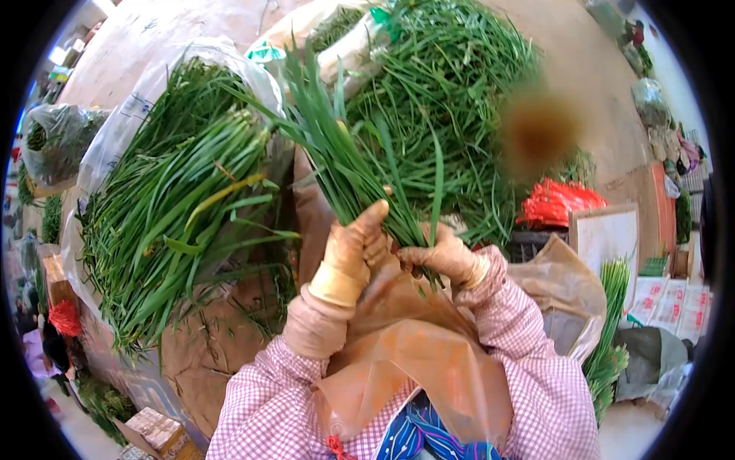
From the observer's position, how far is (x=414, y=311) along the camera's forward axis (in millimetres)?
380

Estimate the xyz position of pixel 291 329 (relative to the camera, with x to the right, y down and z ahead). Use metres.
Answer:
(-0.093, 0.129, 0.283)

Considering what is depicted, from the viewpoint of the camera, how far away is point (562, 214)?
425 millimetres

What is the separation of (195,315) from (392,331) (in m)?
0.72

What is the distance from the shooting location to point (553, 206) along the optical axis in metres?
0.46

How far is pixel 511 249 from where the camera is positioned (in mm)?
627

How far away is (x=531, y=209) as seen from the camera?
0.53m

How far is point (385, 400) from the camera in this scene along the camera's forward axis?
189 millimetres

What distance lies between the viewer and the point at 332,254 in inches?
10.85

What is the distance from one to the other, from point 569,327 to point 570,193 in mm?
447

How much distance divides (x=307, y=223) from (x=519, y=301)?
0.35 metres

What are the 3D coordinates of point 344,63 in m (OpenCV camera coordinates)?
(-0.046, -0.474, 0.535)

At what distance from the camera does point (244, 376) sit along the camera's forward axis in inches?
9.96

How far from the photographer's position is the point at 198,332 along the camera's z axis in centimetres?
62.5

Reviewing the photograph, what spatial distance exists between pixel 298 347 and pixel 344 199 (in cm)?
20.1

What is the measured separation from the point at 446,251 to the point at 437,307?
142 mm

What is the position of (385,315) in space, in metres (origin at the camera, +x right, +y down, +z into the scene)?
(0.040, 0.136, 0.370)
